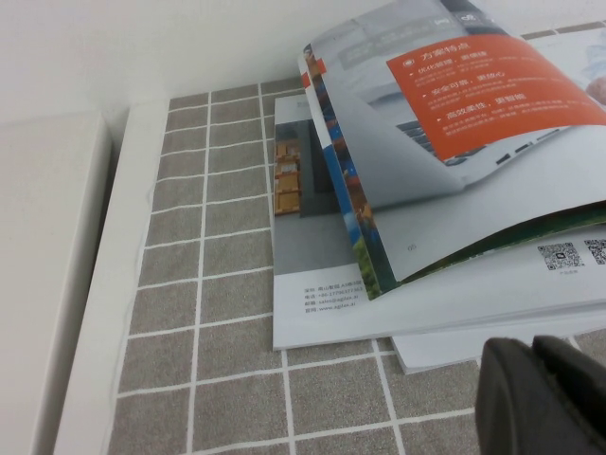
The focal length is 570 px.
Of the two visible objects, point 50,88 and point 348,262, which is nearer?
point 348,262

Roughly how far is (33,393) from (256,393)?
123mm

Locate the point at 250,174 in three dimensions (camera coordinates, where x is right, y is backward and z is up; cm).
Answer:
(-3.7, -44.1, 4.6)

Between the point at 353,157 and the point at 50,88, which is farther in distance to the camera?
the point at 50,88

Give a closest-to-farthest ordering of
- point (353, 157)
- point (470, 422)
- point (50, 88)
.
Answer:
point (470, 422), point (353, 157), point (50, 88)

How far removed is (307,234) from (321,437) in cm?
14.2

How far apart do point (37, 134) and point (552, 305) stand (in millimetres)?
466

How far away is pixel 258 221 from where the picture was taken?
15.59 inches

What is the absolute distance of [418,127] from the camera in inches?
14.09

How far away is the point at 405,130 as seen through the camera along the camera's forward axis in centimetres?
36.0

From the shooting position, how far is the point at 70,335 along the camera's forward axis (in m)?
0.351

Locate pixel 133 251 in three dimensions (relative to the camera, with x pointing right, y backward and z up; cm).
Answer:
(-11.3, -38.9, -1.2)

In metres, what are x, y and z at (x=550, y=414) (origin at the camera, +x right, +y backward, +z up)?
(0.035, -0.081, -0.025)

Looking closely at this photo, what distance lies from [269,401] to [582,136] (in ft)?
0.724

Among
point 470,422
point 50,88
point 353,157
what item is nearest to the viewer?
point 470,422

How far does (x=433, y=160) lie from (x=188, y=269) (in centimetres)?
16.7

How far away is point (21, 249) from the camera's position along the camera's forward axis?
40.8cm

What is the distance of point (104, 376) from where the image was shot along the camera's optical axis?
31.2 centimetres

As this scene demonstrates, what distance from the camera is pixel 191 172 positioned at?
1.494 feet

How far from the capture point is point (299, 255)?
36.0cm

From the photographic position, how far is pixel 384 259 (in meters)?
0.319

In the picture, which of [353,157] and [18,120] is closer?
[353,157]

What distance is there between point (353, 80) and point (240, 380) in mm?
238
